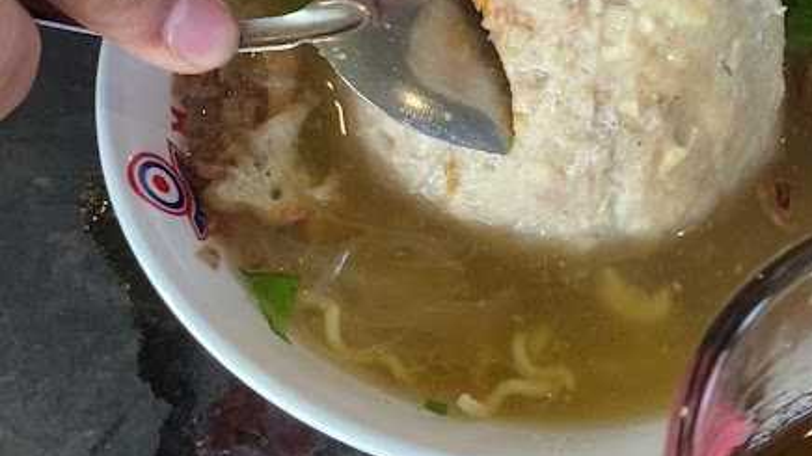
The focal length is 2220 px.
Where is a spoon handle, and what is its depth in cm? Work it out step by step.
Location: (250, 26)
Edge pixels: (30, 15), (362, 23)
Span in pixels = sqrt((362 - 30)^2 + (23 - 15)^2) = 332 px
True span: about 7.5 cm
Depth = focal length * true span / span in pixels = 2220 * 7.5 / 332 = 50.2 cm
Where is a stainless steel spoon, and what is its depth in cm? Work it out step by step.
Location: (395, 53)
Edge pixels: (30, 8), (507, 86)
Span in pixels = sqrt((507 - 30)^2 + (86 - 8)^2) = 483 px
True span: about 11.0 cm
Depth = focal length * true span / span in pixels = 2220 * 11.0 / 483 = 50.6 cm
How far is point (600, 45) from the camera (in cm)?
48.0
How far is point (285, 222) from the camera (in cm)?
51.2
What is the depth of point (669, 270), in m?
0.515
